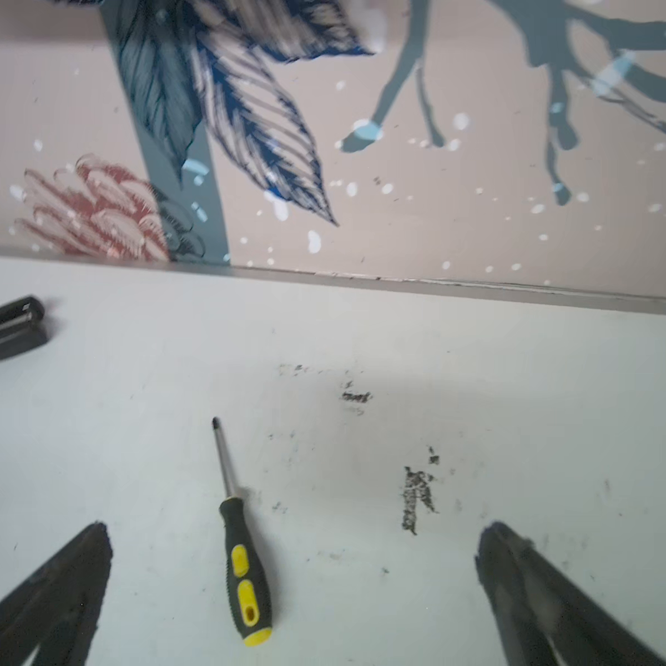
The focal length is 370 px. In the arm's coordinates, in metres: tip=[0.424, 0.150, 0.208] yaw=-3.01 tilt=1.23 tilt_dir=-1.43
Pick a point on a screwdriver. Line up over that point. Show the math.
Screwdriver: pixel (245, 574)
Where the gripper would land: (299, 641)
Gap right in the picture ≈ -0.034 m
Gap up in the picture ≈ 0.030 m
Picture right, in the arm's axes = (cos(yaw), sin(yaw)) = (cos(-3.01), sin(-3.01)) = (-0.991, -0.131)
Picture up, in the arm's axes = (-sin(yaw), cos(yaw)) = (0.131, -0.991)
Move = gap right * picture right + gap up * picture up = -0.034 * (-0.991, -0.131) + 0.030 * (0.131, -0.991) = (0.038, -0.025) m
New position = tip + move = (0.424, 0.150) + (0.038, -0.025) = (0.462, 0.125) m
Distance to move = sqrt(0.038^2 + (-0.025)^2) = 0.045 m
Lined up already (within 0.02 m)? 0.045 >= 0.02, so no
